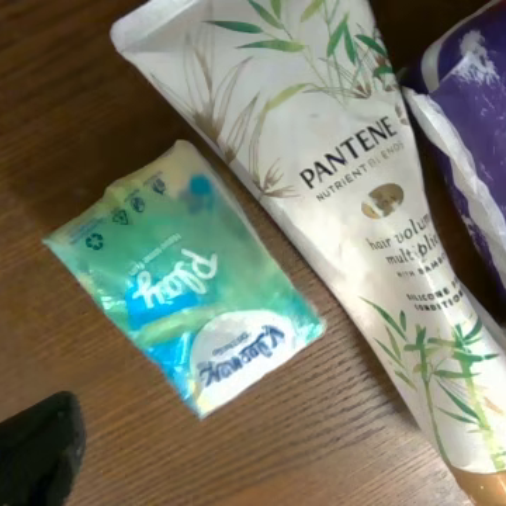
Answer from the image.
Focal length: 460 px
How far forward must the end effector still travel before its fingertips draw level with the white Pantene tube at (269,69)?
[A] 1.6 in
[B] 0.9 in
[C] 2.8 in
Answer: [C]
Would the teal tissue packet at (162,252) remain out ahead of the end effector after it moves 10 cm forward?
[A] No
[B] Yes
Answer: [A]
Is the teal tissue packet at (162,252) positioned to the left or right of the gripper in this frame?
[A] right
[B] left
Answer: [B]
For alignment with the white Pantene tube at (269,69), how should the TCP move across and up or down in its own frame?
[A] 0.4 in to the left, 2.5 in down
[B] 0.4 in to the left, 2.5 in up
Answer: [B]
